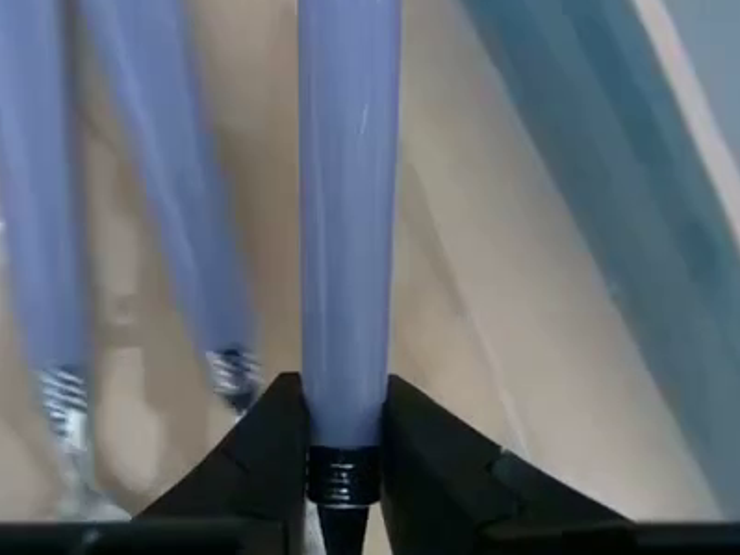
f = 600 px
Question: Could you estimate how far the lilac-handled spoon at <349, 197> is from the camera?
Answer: The lilac-handled spoon at <349, 197> has a depth from the camera of 8.3 centimeters.

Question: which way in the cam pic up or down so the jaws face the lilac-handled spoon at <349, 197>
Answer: For the jaws to point directly at the lilac-handled spoon at <349, 197>, the camera frame direction is up.

